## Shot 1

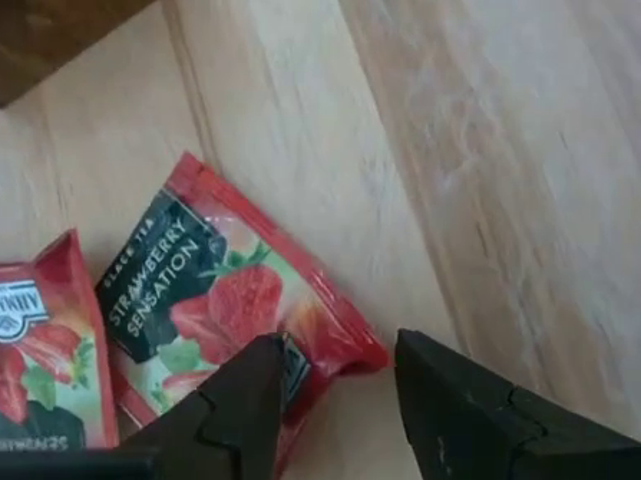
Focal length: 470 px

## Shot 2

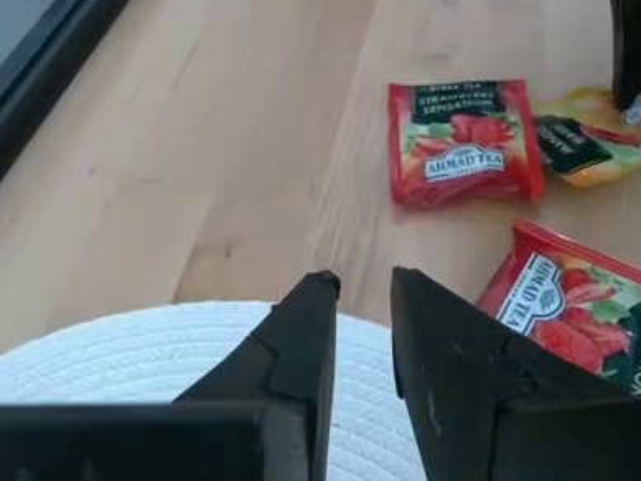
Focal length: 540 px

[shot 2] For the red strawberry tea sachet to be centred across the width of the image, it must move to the left.
